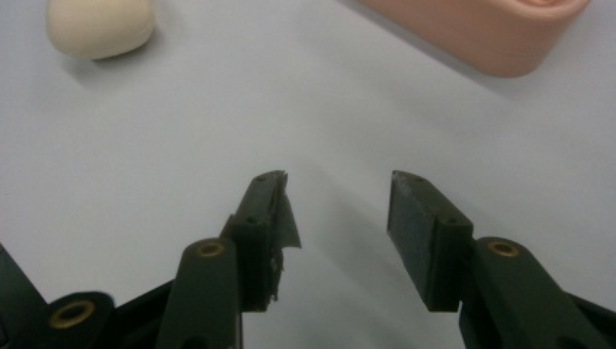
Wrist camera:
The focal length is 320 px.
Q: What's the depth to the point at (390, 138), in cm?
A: It's 14.6 cm away.
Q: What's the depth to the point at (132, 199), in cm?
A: 14.5 cm, roughly.
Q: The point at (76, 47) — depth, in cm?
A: Roughly 15.3 cm.
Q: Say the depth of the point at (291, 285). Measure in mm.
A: It's 128 mm away.
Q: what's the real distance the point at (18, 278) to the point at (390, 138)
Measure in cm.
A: Roughly 17.5 cm in a straight line.
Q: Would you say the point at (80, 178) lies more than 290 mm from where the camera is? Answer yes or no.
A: No.
